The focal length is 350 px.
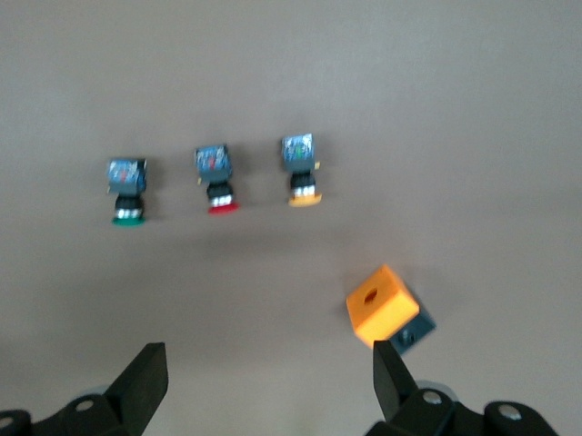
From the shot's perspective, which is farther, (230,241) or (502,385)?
(502,385)

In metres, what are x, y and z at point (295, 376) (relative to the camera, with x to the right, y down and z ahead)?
(0.003, 0.229, 0.510)

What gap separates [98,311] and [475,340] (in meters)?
0.524

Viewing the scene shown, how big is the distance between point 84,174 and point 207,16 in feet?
0.773

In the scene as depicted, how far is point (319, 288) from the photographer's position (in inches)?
18.38

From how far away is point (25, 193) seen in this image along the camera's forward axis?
43.1cm

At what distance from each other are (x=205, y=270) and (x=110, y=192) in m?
0.149

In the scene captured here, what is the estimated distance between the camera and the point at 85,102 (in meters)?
0.399

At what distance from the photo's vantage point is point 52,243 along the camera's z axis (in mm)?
451

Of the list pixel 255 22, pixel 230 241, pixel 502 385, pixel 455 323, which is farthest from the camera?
pixel 502 385

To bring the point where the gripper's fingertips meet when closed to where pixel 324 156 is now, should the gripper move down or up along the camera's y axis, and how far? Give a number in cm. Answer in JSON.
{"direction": "up", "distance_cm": 13.4}

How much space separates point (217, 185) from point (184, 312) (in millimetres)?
193

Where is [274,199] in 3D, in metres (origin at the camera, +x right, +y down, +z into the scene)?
(-0.023, -0.025, 0.432)

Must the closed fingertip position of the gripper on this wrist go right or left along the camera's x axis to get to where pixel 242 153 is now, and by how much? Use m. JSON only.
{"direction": "left", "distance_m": 0.049}

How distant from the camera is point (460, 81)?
0.389 m

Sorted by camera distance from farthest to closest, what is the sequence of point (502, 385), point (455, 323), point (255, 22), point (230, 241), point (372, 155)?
point (502, 385)
point (455, 323)
point (230, 241)
point (372, 155)
point (255, 22)

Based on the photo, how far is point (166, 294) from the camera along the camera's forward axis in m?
0.471

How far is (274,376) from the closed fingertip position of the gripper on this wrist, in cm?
38.6

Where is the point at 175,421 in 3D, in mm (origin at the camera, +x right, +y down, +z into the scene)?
(-182, 312, 536)

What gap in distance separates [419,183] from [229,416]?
44.0 cm

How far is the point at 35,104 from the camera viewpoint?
400 millimetres

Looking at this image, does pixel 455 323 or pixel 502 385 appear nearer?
pixel 455 323

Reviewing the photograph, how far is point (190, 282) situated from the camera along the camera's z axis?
46.6 centimetres

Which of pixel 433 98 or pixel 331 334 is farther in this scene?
pixel 331 334

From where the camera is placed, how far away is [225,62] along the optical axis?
1.265 feet

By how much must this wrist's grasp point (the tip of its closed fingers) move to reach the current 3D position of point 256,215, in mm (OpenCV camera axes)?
(-34, -64, 274)

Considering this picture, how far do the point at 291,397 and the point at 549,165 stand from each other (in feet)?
1.522
